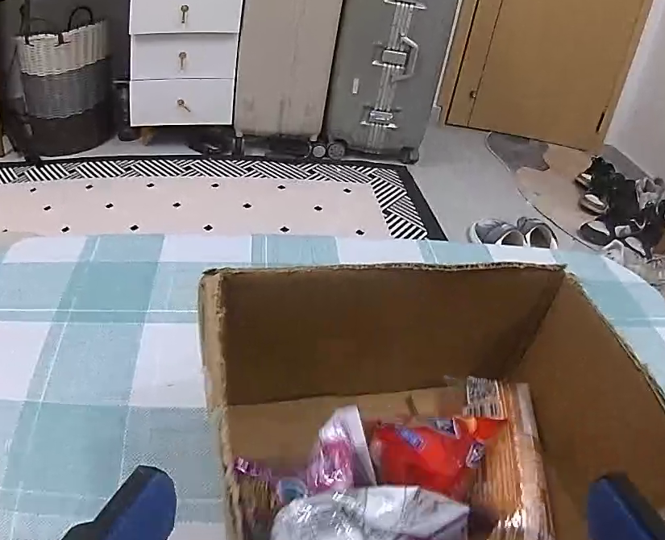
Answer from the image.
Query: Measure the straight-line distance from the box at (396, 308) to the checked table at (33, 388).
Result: 0.29 m
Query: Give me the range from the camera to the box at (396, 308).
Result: 0.32 m
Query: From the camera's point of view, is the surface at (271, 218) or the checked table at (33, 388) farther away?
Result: the surface at (271, 218)
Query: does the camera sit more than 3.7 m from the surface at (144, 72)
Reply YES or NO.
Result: NO
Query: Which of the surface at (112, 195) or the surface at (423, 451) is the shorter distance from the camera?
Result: the surface at (423, 451)
